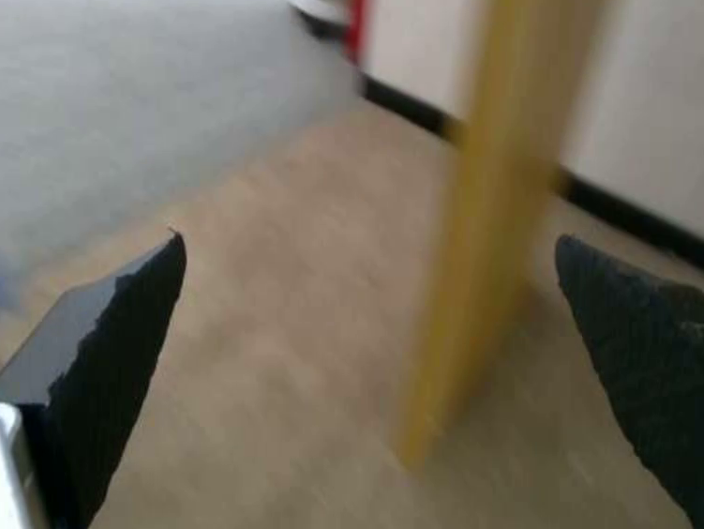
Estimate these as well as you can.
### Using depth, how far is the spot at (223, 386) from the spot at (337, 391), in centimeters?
Approximately 16 cm.

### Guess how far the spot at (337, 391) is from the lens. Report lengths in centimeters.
Roughly 63 cm from the viewpoint.

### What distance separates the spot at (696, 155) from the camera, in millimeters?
Depth: 812 mm.

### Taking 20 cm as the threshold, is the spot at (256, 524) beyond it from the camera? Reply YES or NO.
YES.

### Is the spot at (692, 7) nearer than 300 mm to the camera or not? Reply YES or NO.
NO.

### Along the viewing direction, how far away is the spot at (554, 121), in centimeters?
Around 52 cm.

